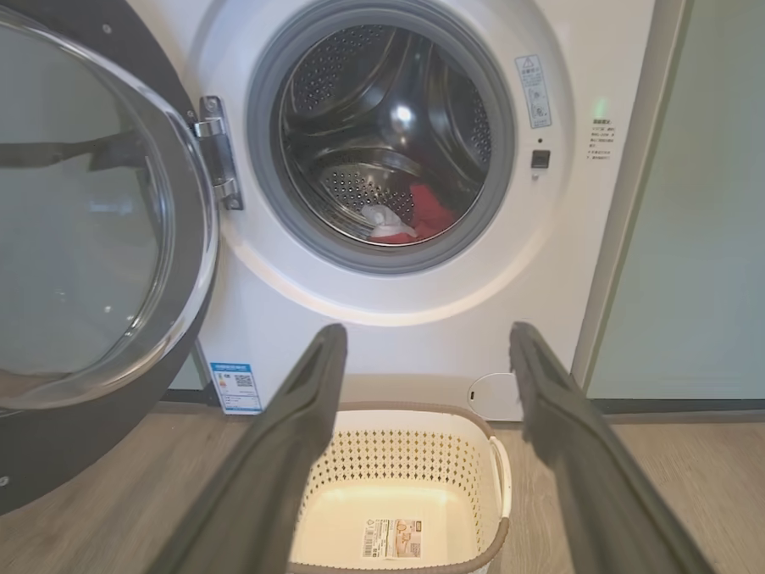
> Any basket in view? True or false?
true
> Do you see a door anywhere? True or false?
true
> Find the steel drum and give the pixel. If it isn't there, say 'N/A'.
[384, 137]
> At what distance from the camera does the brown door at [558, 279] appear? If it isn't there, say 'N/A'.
N/A
